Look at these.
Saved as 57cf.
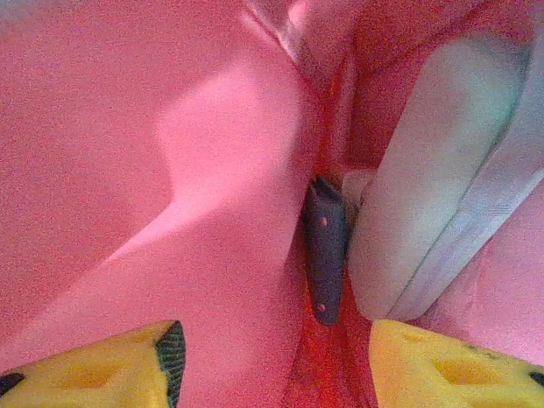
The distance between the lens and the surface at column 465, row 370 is 7 cm.
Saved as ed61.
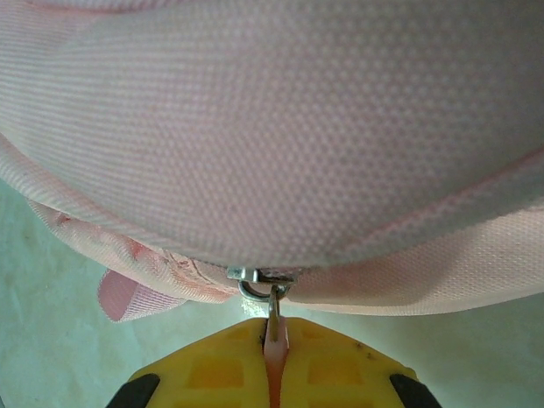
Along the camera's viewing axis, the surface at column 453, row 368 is 11 cm out.
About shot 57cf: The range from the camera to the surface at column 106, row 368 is 7 cm.
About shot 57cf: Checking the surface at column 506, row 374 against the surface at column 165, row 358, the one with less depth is the surface at column 506, row 374.
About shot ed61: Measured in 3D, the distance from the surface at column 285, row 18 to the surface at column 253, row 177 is 3 cm.
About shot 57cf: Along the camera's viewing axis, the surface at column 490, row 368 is 7 cm out.
